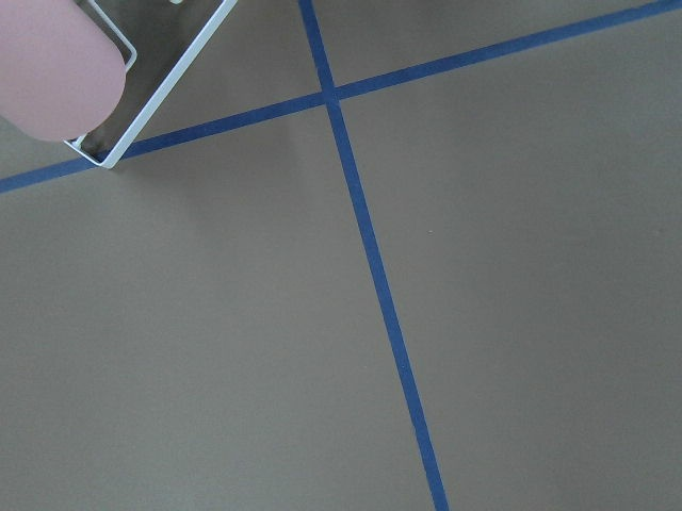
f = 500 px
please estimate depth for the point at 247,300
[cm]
Its depth is about 36.3 cm.
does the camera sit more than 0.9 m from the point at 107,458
Nope.
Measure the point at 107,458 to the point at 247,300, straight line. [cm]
I'd say 15.6 cm.
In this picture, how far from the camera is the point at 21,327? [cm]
Roughly 36.3 cm.
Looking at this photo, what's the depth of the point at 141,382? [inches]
Around 14.3 in.
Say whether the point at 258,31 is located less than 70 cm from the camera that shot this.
Yep.
